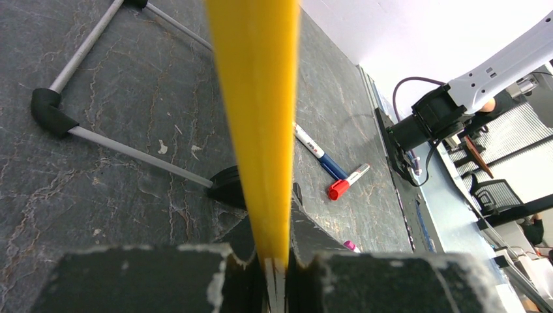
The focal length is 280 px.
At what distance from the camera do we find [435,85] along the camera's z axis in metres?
0.85

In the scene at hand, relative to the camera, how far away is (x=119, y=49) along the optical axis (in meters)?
0.20

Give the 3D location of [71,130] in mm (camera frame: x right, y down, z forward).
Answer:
(-106, -14, 142)

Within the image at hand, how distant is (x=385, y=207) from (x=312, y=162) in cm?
15.7

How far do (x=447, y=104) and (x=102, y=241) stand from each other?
1.814 feet

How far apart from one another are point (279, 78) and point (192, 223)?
0.15m

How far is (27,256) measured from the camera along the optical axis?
0.11 meters

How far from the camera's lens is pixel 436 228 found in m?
0.51

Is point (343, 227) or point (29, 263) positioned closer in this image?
point (29, 263)

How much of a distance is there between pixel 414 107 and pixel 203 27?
432 mm

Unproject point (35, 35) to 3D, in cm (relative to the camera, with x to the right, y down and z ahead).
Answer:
(-13.8, -6.9, 15.8)

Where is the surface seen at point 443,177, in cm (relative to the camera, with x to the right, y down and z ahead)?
(47.9, 5.9, 83.1)

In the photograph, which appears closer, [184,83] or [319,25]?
[184,83]

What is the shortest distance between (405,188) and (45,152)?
0.51 metres

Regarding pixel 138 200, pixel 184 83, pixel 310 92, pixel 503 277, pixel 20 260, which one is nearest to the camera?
pixel 20 260

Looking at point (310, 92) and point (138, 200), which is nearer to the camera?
point (138, 200)

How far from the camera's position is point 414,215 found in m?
0.47

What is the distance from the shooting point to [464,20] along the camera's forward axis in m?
0.71

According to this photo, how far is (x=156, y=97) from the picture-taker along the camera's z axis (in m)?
0.20

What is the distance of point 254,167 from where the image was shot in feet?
0.17

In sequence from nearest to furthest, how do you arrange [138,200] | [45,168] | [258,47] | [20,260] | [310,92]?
[258,47] → [20,260] → [45,168] → [138,200] → [310,92]

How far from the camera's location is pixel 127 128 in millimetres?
170

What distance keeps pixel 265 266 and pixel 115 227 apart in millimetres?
101
